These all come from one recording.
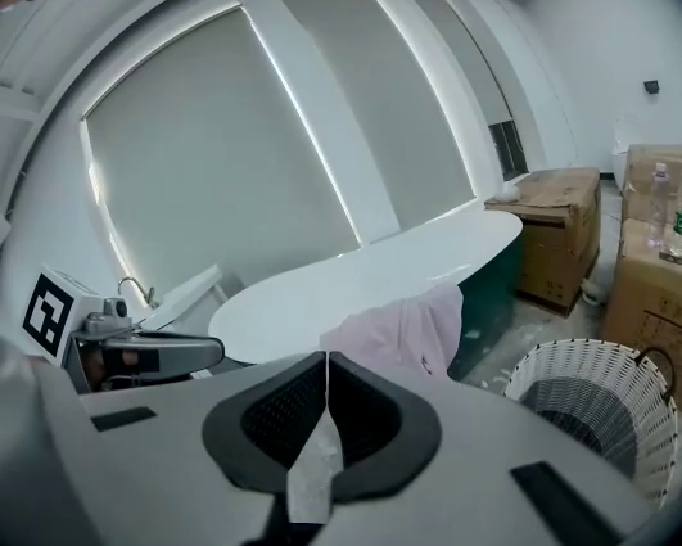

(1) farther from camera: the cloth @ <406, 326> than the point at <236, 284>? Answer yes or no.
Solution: No.
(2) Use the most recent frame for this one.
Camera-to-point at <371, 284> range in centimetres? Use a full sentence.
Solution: From where the picture was taken, the point at <371, 284> is about 103 centimetres away.
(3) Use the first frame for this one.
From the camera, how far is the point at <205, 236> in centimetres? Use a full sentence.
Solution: The point at <205, 236> is at a depth of 103 centimetres.
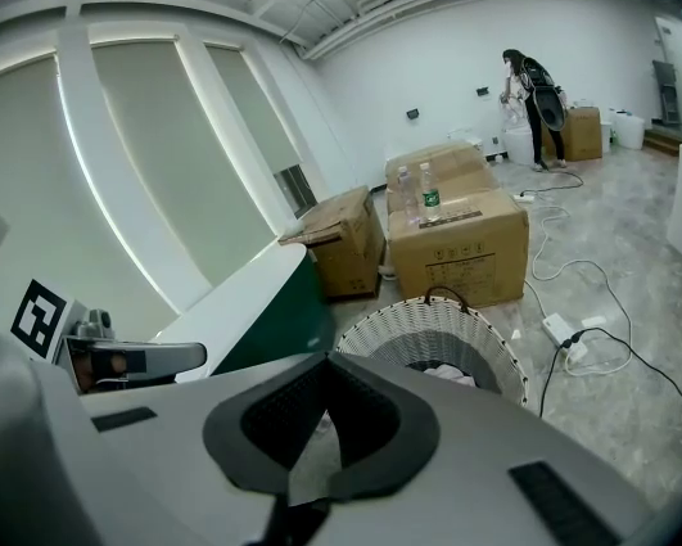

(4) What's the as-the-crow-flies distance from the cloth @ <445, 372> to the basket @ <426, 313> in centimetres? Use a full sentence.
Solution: distance from the cloth @ <445, 372> to the basket @ <426, 313> is roughly 22 centimetres
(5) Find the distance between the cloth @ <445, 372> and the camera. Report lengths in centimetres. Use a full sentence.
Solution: The scene depth at the cloth @ <445, 372> is 55 centimetres.
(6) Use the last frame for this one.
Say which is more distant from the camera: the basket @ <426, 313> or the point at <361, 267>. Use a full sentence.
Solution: Between the basket @ <426, 313> and the point at <361, 267>, the one lying at greater depth is the point at <361, 267>.
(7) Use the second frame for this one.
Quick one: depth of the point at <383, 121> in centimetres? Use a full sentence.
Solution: Along the camera's viewing axis, the point at <383, 121> is 243 centimetres out.
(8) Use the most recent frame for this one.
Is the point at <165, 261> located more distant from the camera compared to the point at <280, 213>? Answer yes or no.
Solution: No.
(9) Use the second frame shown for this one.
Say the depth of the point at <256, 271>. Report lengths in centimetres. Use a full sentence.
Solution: The z-distance from the camera to the point at <256, 271> is 108 centimetres.
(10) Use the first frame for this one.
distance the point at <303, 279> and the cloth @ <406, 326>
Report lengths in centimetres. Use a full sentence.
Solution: The segment joining the point at <303, 279> and the cloth @ <406, 326> has a length of 71 centimetres.
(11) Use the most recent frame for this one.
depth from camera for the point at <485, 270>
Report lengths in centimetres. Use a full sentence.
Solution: The camera sees the point at <485, 270> at a depth of 68 centimetres.
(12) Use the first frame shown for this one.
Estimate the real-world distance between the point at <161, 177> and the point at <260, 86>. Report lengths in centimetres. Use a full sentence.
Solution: Going straight from the point at <161, 177> to the point at <260, 86> covers 85 centimetres.
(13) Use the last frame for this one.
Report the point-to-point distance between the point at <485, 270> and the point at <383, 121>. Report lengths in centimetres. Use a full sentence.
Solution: The point at <485, 270> and the point at <383, 121> sit about 286 centimetres from each other.
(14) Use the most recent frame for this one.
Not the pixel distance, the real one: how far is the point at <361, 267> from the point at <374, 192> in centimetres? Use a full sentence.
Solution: As the crow flies, the point at <361, 267> to the point at <374, 192> is 256 centimetres.
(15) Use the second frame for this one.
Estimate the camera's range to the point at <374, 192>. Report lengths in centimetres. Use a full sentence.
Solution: The range from the camera to the point at <374, 192> is 316 centimetres.
